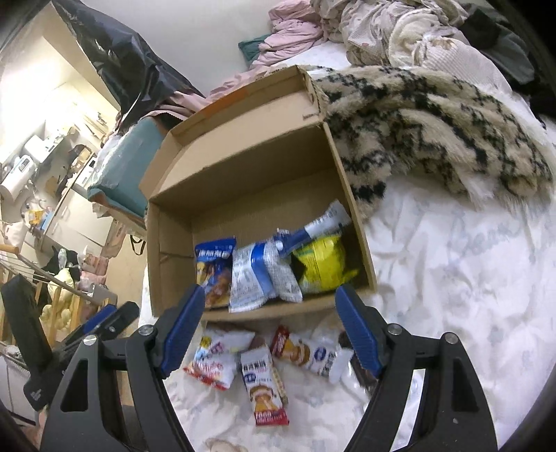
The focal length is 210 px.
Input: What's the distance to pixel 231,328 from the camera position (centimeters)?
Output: 26.6 cm
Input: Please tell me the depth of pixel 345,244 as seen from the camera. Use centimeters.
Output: 25.3 cm
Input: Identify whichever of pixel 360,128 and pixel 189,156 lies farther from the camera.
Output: pixel 189,156
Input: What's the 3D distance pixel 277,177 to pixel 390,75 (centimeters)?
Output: 23.6 cm
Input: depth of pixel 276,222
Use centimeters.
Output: 31.9 cm
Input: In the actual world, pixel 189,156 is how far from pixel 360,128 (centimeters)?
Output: 26.9 cm
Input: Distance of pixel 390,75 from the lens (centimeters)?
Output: 20.3 cm
